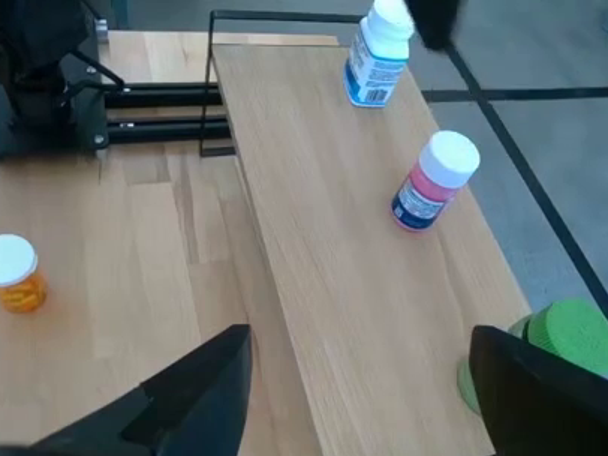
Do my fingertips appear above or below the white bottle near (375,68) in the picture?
Below
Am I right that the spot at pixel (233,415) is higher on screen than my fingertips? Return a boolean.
False
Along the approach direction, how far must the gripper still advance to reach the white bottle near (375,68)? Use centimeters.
35 centimeters
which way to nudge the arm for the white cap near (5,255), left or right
Left
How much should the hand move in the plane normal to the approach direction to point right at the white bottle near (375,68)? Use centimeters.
Right by 4 centimeters, up by 7 centimeters
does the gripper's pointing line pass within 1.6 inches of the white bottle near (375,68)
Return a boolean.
False
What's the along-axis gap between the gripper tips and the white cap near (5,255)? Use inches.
10 inches
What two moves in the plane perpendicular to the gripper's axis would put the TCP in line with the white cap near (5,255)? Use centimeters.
Left by 26 centimeters, down by 7 centimeters
